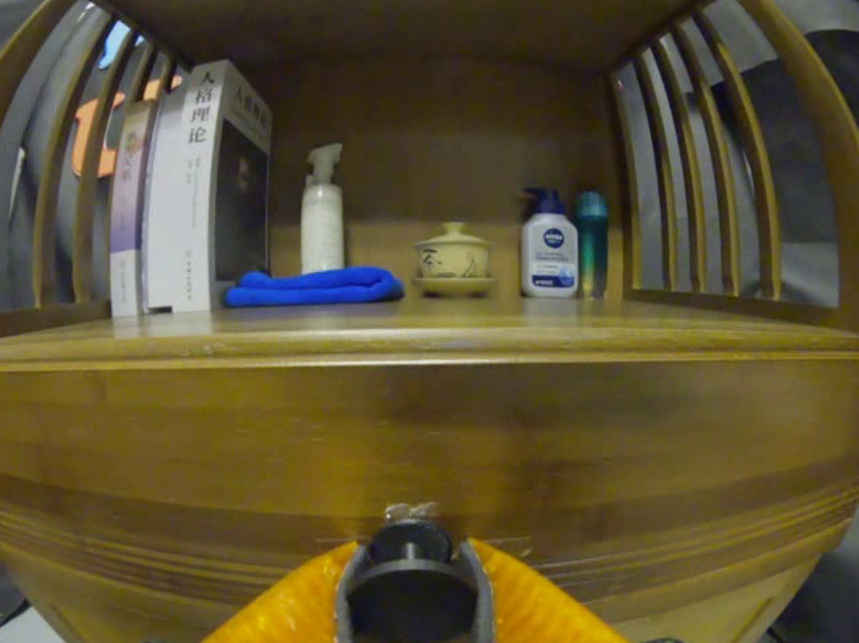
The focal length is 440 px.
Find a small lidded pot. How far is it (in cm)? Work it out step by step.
Pixel: (453, 259)
Edge pixels: (417, 259), (491, 259)
Apparent span = 491 - 417 = 74 px
Actual span: about 6.9 cm
Distance from the camera = focal length * actual span / apparent span = 440 * 6.9 / 74 = 41.0 cm
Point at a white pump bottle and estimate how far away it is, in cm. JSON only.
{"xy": [549, 244], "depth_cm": 42.6}
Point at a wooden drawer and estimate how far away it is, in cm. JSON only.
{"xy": [408, 463], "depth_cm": 13.2}
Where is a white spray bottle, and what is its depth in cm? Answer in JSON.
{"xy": [323, 213], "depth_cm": 40.8}
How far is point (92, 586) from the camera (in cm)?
14.0
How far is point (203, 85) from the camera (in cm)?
25.8
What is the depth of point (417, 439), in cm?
13.0
